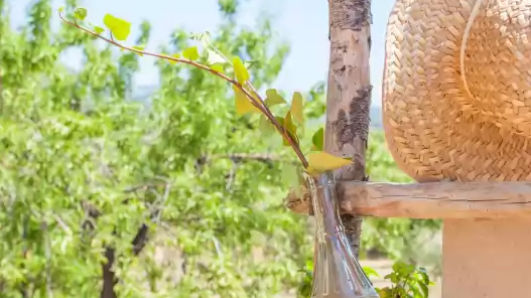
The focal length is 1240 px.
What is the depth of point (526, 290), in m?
1.728
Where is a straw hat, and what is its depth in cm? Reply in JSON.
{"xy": [516, 55], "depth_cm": 152.0}
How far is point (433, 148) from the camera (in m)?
1.658
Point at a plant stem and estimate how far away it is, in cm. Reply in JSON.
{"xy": [211, 70], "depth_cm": 160.5}
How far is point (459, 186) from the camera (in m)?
1.616
